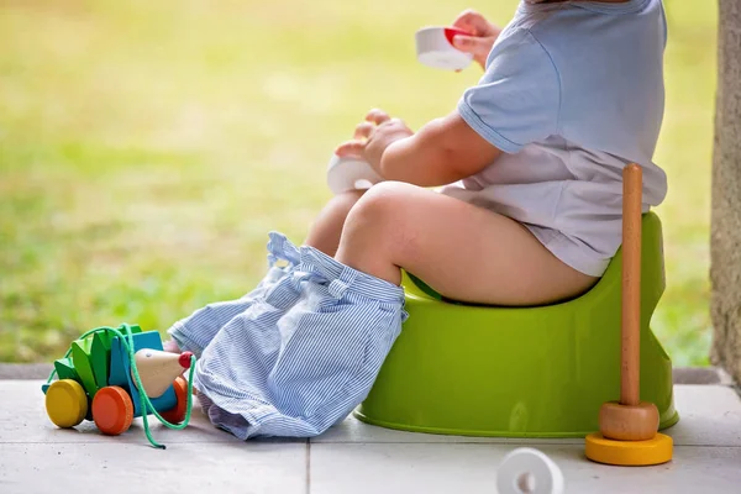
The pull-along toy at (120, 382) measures 10 centimetres across.
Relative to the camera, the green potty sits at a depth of 159 centimetres.
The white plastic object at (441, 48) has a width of 6 centimetres.
